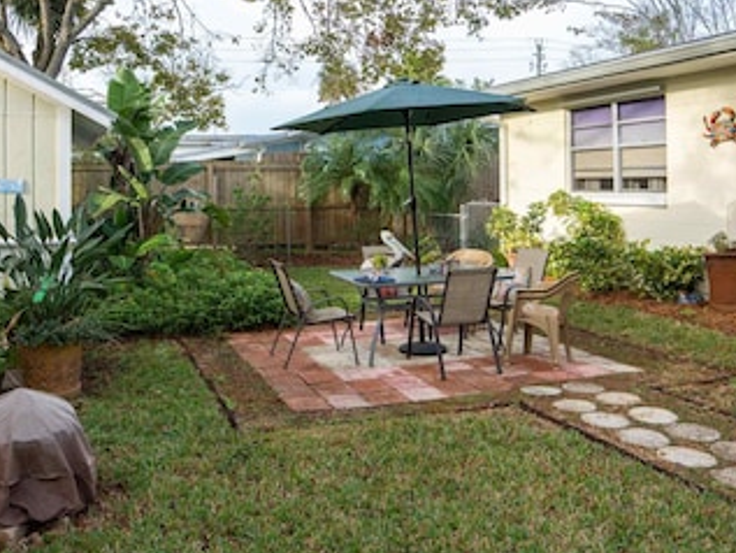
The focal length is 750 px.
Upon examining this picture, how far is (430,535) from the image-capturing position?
3.50 m

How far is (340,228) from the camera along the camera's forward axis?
16.1m

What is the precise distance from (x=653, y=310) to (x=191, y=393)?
5843mm

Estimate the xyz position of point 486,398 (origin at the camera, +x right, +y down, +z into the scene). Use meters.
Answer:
(0.83, 0.87, 5.70)

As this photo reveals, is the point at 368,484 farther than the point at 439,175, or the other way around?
the point at 439,175

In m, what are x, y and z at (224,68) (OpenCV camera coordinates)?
(-3.25, -4.68, 16.22)

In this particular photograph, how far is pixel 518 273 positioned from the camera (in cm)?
774

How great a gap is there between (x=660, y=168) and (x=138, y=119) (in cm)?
673

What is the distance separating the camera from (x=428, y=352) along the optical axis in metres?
6.86

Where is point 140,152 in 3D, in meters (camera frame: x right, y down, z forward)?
(-2.71, -1.48, 8.53)

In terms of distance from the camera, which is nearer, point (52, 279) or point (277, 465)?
point (277, 465)

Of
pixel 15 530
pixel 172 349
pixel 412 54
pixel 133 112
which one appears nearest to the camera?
pixel 15 530

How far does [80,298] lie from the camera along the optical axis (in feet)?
18.5

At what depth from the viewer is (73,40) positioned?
13958 mm

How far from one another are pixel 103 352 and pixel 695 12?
858 inches

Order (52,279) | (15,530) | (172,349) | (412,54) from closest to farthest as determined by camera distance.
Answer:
(15,530), (52,279), (172,349), (412,54)

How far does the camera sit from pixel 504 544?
3451 mm

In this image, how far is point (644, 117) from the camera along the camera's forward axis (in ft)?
34.0

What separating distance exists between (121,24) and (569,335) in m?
12.1

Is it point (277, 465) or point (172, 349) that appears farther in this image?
point (172, 349)

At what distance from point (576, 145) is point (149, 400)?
810 centimetres

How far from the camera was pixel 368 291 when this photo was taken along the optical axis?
277 inches

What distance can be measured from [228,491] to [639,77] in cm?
813
